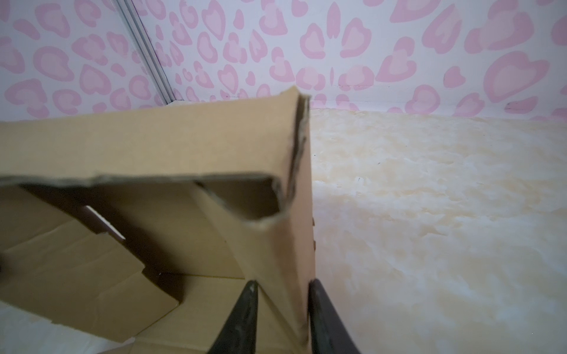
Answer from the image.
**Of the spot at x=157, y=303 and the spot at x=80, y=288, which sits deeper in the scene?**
The more distant is the spot at x=157, y=303.

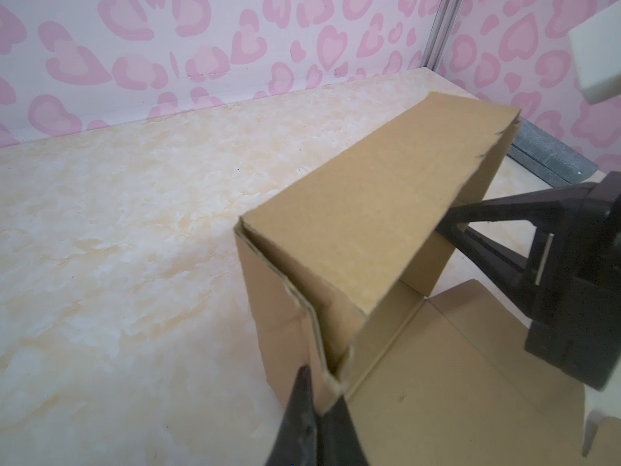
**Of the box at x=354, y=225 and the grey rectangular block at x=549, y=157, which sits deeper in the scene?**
The more distant is the grey rectangular block.

